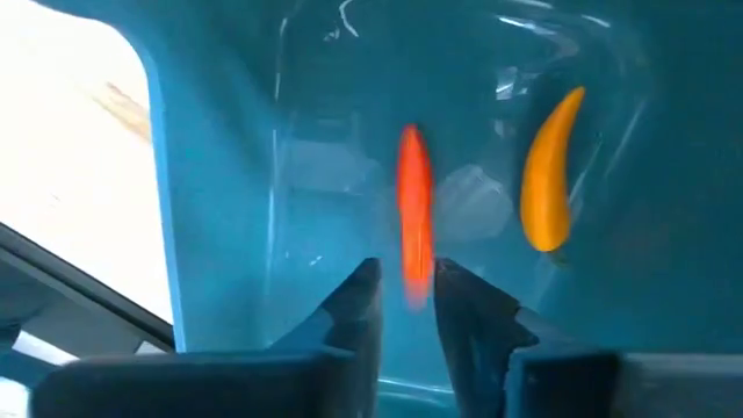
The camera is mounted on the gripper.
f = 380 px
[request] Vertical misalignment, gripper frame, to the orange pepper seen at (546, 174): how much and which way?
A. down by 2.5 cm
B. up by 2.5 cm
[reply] B
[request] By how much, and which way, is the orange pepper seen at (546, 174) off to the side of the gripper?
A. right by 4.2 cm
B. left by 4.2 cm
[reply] A
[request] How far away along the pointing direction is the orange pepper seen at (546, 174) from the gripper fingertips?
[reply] 1.8 cm.
